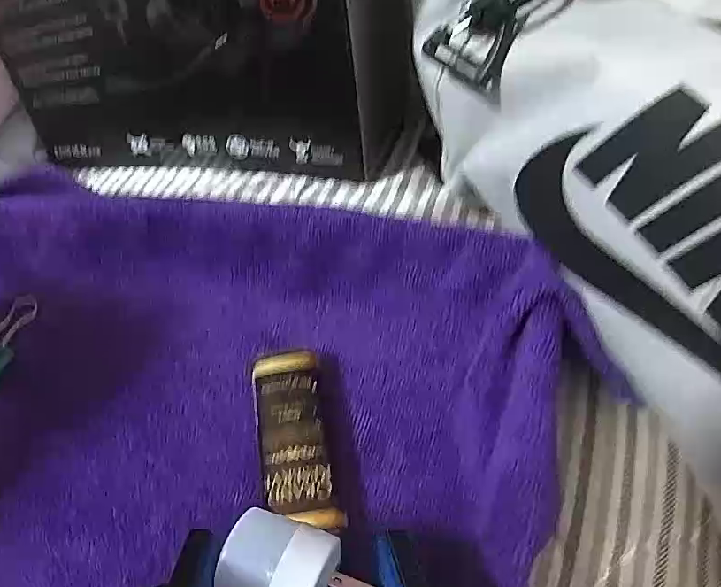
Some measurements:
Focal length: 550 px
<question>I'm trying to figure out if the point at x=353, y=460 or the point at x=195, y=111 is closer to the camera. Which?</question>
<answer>It's the point at x=353, y=460.</answer>
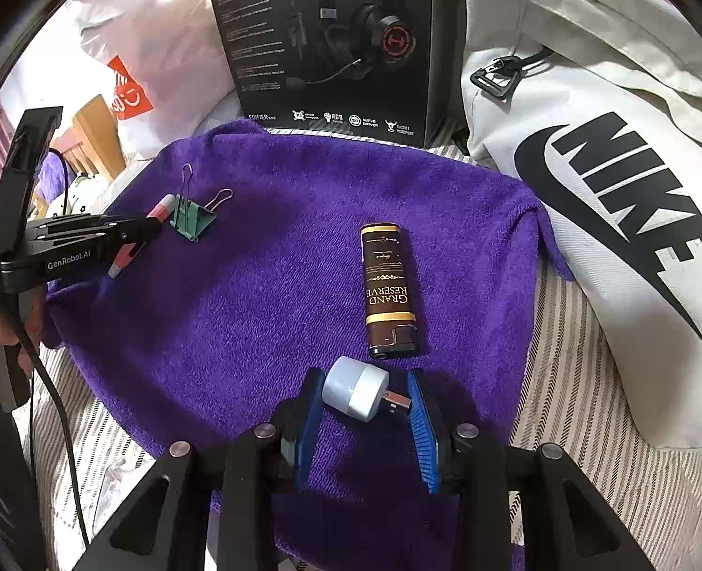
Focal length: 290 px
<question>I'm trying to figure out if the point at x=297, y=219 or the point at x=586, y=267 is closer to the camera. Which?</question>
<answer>It's the point at x=586, y=267.</answer>
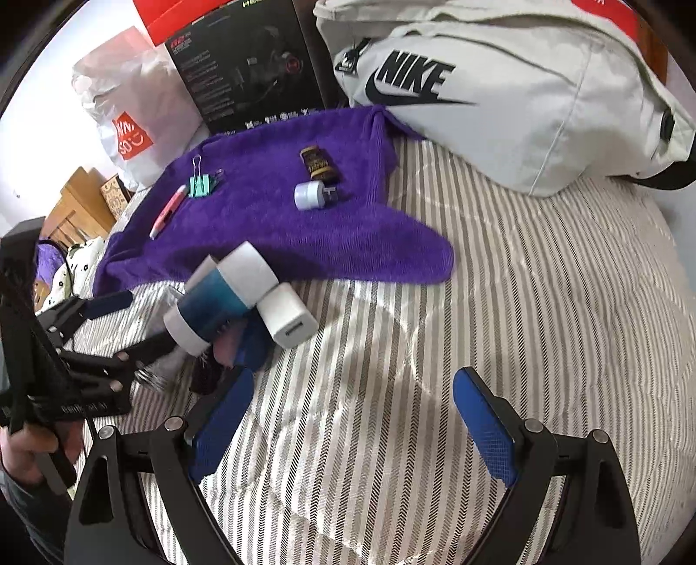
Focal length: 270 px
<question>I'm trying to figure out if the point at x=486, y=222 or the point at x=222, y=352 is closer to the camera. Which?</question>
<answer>It's the point at x=222, y=352.</answer>
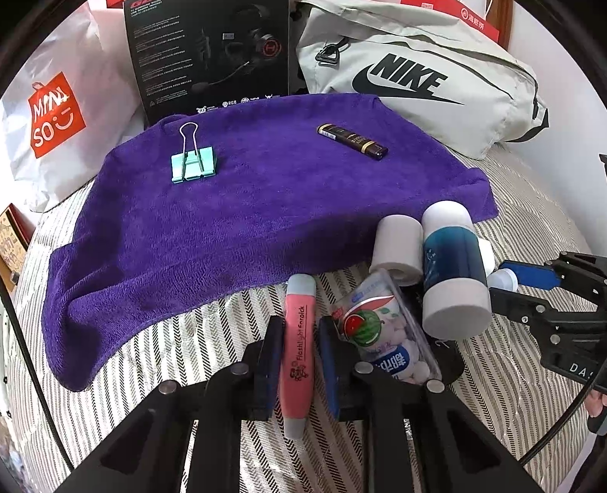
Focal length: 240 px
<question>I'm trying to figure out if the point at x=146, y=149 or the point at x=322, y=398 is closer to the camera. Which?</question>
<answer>It's the point at x=322, y=398.</answer>
